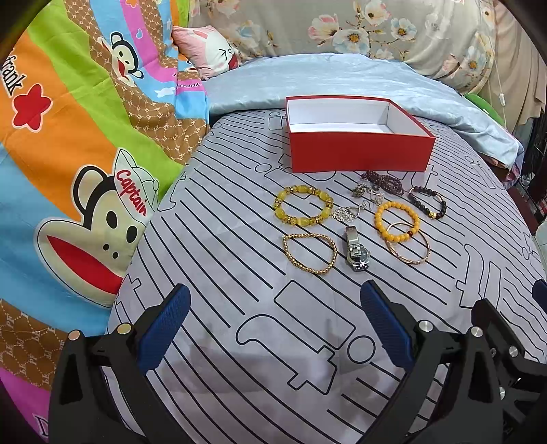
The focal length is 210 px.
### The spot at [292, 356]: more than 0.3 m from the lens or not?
no

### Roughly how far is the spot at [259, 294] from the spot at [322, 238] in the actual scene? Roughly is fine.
I get 0.09 m.

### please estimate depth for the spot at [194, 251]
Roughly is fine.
0.23 m from the camera.

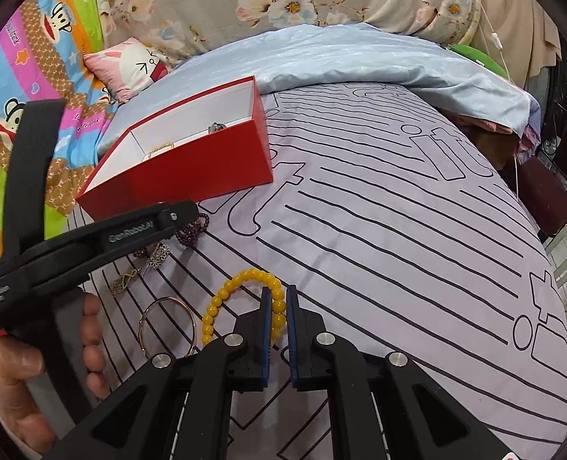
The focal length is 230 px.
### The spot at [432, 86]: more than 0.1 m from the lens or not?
yes

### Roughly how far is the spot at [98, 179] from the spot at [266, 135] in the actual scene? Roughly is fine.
I get 0.23 m.

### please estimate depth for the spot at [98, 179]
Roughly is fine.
0.23 m from the camera.

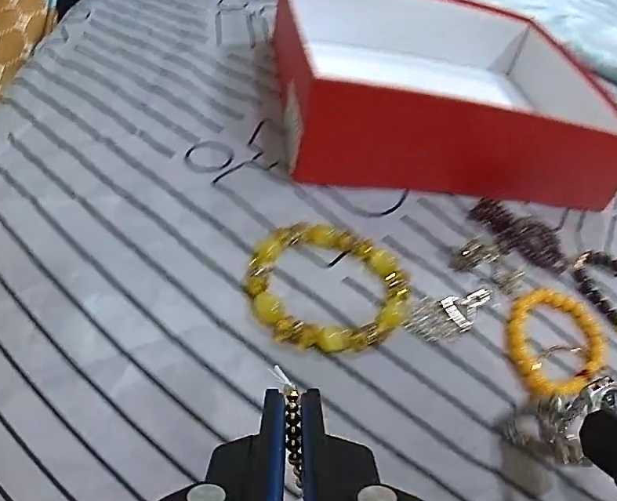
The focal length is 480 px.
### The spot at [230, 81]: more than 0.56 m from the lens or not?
no

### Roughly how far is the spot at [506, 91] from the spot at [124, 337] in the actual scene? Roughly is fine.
I get 0.37 m.

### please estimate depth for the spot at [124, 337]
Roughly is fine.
0.18 m from the camera.

